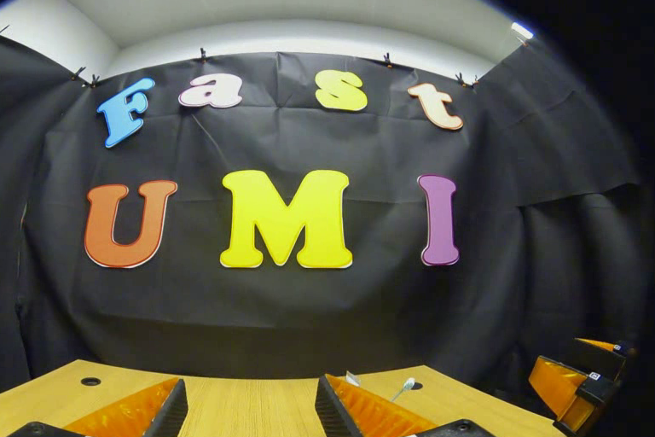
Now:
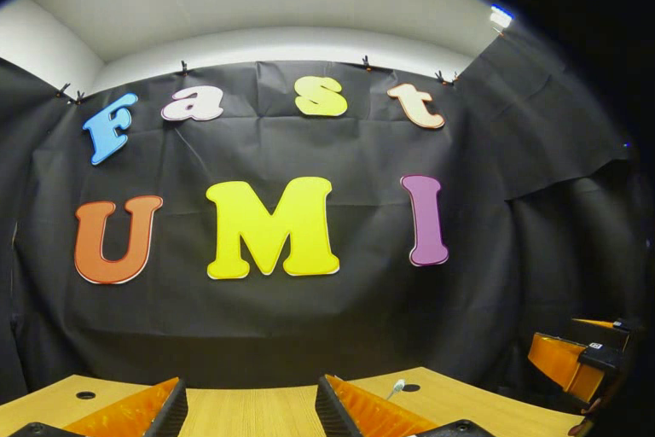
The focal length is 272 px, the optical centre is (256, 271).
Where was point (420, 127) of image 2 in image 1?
[439, 128]
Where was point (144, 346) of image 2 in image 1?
[152, 332]
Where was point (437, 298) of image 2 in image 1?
[445, 298]
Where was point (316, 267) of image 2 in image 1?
[330, 261]
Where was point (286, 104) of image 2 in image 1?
[306, 96]
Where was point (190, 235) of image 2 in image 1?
[204, 222]
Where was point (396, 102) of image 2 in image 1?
[415, 101]
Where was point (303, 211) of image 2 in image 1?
[319, 204]
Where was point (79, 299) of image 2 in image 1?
[88, 282]
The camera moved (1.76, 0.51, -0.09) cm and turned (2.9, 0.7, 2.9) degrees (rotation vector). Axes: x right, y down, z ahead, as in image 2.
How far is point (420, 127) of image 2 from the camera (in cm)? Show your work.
Match in image 1: (439, 128)
Lens distortion: too large to triangulate
Estimated depth ≈ 50.1 cm
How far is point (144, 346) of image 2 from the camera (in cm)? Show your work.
Match in image 1: (152, 332)
Lens distortion: too large to triangulate
Estimated depth ≈ 50.7 cm
